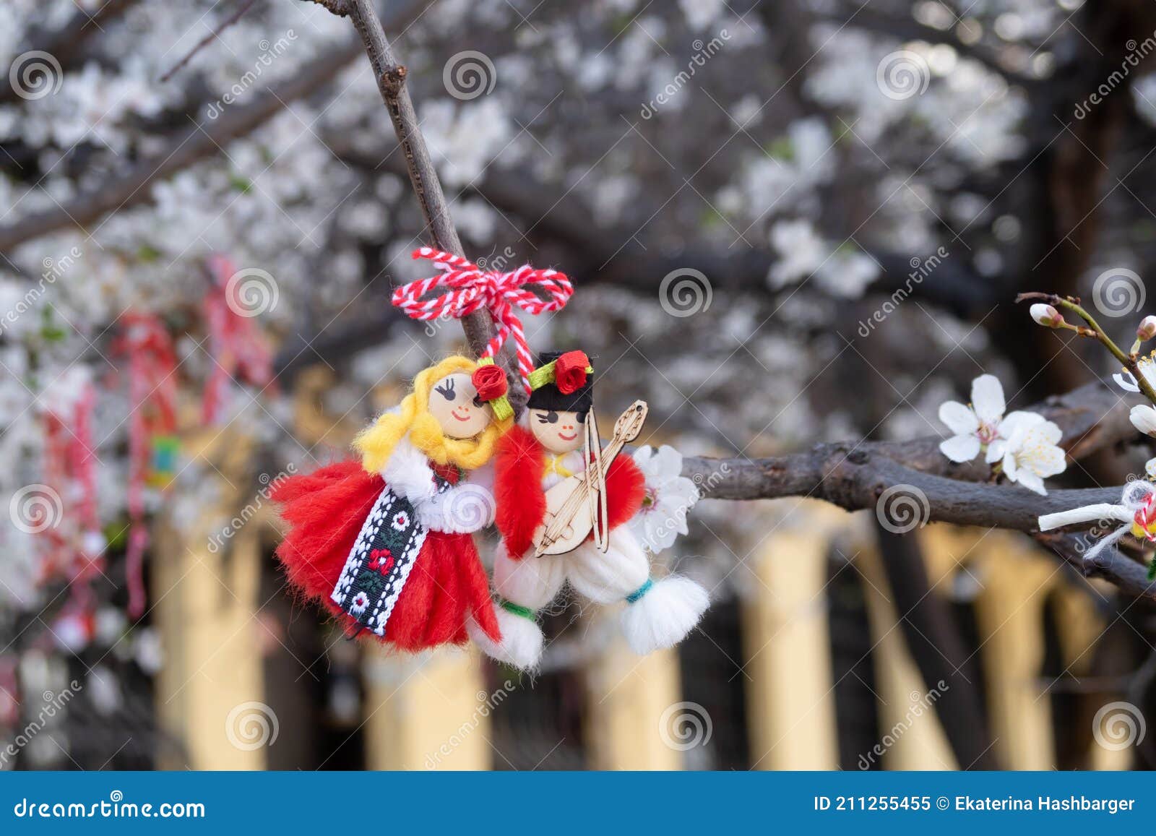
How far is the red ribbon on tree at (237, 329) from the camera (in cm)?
164.0
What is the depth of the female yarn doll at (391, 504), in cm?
105.4
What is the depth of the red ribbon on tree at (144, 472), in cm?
165.6
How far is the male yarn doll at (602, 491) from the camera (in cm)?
105.4
